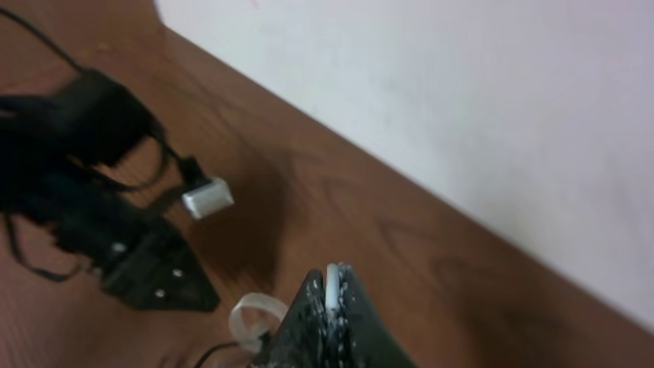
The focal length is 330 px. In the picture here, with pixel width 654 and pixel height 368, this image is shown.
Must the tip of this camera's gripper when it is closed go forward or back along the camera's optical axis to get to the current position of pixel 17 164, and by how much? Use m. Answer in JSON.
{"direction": "forward", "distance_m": 0.125}

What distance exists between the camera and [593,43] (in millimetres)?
300

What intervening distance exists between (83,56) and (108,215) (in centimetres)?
62.5

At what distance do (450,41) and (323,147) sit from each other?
269 millimetres

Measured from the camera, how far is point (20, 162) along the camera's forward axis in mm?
221

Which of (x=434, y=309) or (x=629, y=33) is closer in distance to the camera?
(x=629, y=33)

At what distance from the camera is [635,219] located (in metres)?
0.365

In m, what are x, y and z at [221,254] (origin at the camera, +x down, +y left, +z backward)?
(0.098, 0.141, -0.455)

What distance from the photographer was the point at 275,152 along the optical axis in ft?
1.865

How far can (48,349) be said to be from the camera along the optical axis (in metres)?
0.378

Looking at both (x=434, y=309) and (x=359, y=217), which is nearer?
(x=434, y=309)

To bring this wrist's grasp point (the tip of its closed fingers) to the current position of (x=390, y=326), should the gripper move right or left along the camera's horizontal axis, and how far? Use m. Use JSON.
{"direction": "right", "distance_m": 0.083}

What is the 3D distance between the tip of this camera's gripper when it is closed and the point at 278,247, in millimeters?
378

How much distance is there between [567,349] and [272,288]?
37.1 cm

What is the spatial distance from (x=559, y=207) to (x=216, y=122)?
1.800 feet

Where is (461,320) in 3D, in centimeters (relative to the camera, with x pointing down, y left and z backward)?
(17.3, -17.3, -41.4)

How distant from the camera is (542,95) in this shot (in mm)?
352

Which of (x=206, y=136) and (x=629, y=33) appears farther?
(x=206, y=136)

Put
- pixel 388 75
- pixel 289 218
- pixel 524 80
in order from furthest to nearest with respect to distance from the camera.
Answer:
1. pixel 289 218
2. pixel 388 75
3. pixel 524 80

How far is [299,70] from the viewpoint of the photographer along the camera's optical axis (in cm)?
57.6

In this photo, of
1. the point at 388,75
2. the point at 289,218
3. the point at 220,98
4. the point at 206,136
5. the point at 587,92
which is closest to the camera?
the point at 587,92

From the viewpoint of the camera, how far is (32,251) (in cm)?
44.6

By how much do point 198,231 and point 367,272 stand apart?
0.245 metres

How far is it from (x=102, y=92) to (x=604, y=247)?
0.561m

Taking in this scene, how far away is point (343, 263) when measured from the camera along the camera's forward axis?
45.4 centimetres

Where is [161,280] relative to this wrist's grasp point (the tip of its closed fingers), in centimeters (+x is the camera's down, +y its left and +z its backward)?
(4.7, 13.5, -18.1)

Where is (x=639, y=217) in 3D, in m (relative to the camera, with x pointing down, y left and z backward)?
(0.038, -0.345, -0.360)
